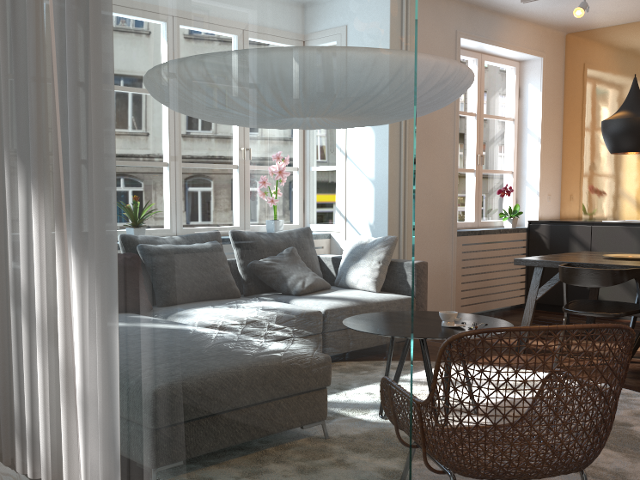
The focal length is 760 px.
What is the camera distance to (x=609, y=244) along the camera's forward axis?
7.11m

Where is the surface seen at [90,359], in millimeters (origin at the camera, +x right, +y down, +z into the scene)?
(-718, 373, 2326)

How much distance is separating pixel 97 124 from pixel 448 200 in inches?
187

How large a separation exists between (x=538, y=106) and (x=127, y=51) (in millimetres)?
6118

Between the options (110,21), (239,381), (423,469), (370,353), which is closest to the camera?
(370,353)

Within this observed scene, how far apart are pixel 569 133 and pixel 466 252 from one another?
2.02 metres

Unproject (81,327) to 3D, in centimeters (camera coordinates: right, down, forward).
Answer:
(-79, 29, 246)

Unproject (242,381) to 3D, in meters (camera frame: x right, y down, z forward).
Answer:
(-0.21, 0.39, 2.07)

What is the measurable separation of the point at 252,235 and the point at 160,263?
1.48 feet

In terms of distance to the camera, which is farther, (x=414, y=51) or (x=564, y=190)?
(x=564, y=190)

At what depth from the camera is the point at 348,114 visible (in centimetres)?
177

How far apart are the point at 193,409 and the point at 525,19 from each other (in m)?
6.22

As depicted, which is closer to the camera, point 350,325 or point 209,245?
point 350,325

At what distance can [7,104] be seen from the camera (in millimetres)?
991

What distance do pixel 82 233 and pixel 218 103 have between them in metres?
0.70

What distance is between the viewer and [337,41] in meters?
1.79

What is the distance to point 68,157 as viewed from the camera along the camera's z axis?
251 centimetres

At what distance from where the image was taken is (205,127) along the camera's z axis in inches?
84.4

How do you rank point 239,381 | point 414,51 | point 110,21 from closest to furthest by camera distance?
point 414,51
point 239,381
point 110,21

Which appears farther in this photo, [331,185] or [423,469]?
[423,469]

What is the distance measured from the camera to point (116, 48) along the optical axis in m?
2.45

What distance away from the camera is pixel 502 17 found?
7221mm

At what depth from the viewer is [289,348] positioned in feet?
6.36
